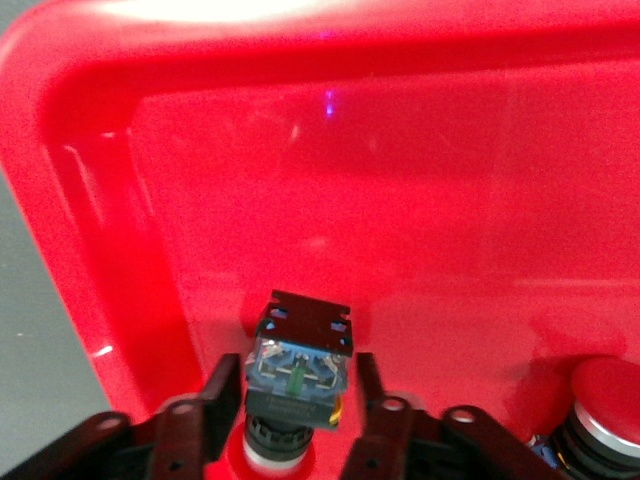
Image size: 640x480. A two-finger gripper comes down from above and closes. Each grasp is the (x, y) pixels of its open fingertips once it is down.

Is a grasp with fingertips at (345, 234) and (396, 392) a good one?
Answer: No

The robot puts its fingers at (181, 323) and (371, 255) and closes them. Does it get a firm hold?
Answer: No

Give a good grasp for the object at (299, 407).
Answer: [[224, 331], [376, 359]]

